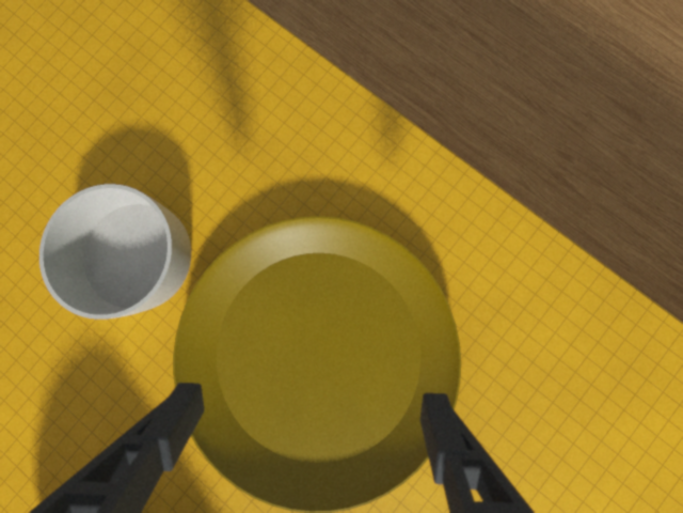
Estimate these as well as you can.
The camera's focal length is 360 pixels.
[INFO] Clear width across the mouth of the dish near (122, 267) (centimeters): 7
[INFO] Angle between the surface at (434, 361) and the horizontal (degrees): 32
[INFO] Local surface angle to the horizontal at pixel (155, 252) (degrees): 0
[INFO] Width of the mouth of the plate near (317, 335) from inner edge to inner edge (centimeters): 15
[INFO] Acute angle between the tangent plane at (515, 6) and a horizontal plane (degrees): 0
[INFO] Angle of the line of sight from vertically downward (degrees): 6
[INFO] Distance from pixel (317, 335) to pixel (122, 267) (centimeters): 12
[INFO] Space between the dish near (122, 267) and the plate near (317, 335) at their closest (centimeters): 1
